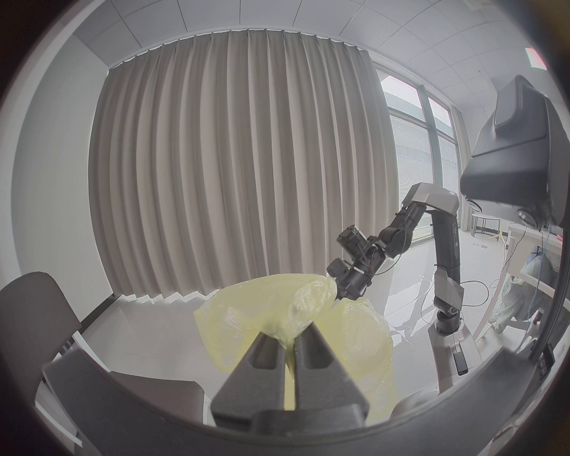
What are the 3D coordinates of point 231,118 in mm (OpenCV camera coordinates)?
(-451, -925, 1074)

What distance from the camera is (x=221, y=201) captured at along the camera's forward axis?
1271 millimetres

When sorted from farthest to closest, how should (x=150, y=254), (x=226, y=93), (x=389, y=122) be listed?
(x=389, y=122), (x=150, y=254), (x=226, y=93)

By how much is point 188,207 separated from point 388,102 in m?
2.696

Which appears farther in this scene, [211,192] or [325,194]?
[325,194]

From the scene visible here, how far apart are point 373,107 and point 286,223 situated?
5.307 ft

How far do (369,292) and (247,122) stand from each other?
5.883 ft

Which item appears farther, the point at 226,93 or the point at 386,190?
the point at 386,190

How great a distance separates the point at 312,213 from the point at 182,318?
4.888ft

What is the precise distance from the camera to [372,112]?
1.287m

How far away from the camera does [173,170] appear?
1110 mm

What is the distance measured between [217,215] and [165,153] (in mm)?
757

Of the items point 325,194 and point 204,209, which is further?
point 325,194

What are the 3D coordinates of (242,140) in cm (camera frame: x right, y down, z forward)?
(-36.4, -74.8, 115.8)

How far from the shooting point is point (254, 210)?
1.275 m

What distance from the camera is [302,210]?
1.369 meters

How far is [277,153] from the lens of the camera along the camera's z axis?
124.0 centimetres

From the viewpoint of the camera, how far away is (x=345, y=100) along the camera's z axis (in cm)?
119.6

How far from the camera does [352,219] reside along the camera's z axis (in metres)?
1.490

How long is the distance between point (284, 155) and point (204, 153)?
26.98 inches

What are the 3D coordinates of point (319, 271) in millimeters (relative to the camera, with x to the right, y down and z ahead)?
(350, 441, 1539)

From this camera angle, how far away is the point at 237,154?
1171 millimetres

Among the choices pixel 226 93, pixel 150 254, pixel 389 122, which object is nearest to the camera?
pixel 226 93
